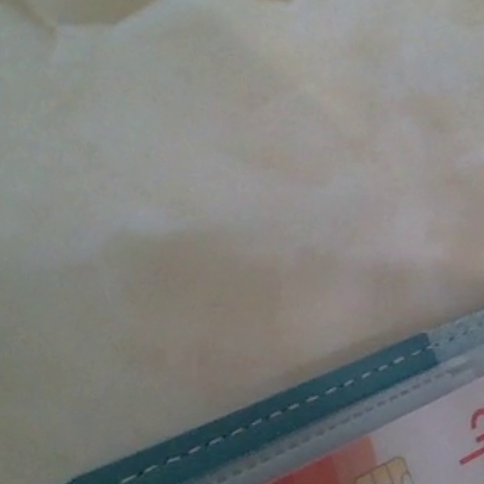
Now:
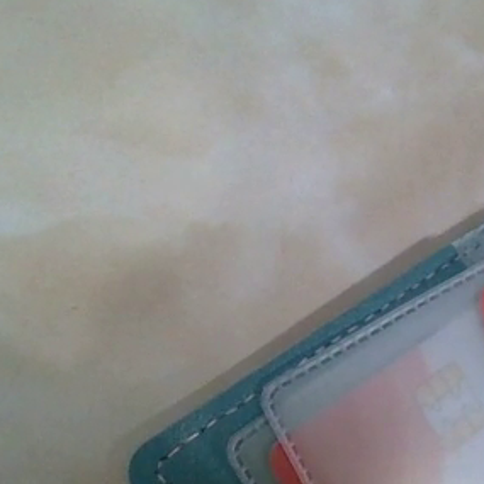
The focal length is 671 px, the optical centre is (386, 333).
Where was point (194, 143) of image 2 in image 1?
[313, 174]
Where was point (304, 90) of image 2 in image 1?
[413, 140]
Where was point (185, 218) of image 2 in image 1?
[297, 240]
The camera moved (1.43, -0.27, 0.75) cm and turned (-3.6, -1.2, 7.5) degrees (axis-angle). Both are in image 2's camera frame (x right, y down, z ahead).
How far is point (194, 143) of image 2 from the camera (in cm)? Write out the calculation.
Same point in image 1: (313, 174)
Lens distortion: small
Corrected for the turn = (313, 174) rotated by (3.6, 1.2, -7.5) degrees = (303, 140)
Shift in x = 303 − 194 = 109 px
Pixels from centre = 303 − 386 = -83 px
Depth = (focal length × move right − pixels from centre × move ahead) ÷ shift = (671 × 1.43 − (-83) × 0.75) ÷ 109 = (959.53 − (-62.25)) ÷ 109 = 1021.78 ÷ 109 = 9.4 cm
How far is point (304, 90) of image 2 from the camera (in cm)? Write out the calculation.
Same point in image 1: (413, 140)
Lens distortion: small
Corrected for the turn = (413, 140) rotated by (3.6, 1.2, -7.5) degrees = (399, 91)
Shift in x = 399 − 304 = 95 px
Pixels from centre = 399 − 386 = 13 px
Depth = (focal length × move right − pixels from centre × move ahead) ÷ shift = (671 × 1.43 − 13 × 0.75) ÷ 95 = (959.53 − 9.75) ÷ 95 = 949.78 ÷ 95 = 10.0 cm
